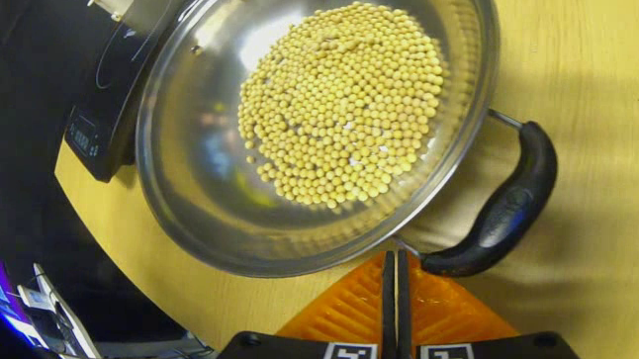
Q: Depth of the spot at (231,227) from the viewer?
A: 208 mm
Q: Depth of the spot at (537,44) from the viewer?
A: 162 mm
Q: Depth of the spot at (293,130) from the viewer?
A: 233 mm
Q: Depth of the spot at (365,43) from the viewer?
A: 213 mm
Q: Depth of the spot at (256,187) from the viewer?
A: 236 mm
